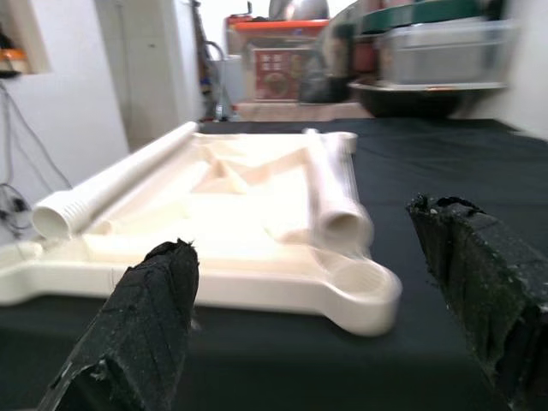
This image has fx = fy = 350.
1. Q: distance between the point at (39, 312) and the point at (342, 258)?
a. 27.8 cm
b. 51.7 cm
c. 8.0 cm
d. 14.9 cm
a
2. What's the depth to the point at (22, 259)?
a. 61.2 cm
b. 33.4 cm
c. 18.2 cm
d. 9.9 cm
b
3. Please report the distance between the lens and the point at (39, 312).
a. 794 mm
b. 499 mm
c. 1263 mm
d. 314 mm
d
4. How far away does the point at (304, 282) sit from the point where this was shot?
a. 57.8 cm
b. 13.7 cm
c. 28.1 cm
c
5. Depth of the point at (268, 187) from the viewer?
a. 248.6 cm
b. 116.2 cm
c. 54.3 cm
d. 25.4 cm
c
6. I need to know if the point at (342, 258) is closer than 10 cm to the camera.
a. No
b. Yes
a
